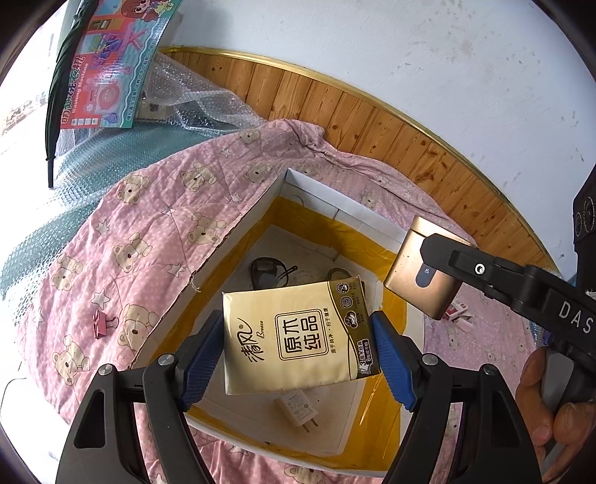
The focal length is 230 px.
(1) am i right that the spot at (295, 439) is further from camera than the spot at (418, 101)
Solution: No
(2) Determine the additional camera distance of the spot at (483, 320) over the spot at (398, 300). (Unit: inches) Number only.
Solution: 5.9
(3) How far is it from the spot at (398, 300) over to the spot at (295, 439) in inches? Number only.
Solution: 8.9
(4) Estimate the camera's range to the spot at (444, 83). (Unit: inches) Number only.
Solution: 14.8
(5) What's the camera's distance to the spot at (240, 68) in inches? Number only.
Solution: 20.4
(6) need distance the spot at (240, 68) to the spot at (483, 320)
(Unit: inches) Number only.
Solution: 39.7
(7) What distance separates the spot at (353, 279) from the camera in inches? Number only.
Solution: 4.5
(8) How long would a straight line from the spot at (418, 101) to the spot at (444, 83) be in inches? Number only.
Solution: 3.9
